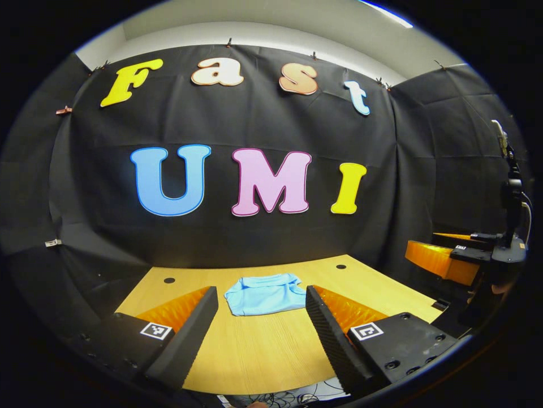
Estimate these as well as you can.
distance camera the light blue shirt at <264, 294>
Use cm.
61.4 cm

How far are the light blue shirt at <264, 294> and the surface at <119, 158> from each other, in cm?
86.3 cm

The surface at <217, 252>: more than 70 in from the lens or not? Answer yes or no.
No

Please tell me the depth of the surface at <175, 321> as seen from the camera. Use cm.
7.6 cm

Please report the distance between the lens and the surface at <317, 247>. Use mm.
913 mm

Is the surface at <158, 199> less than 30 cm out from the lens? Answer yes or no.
No

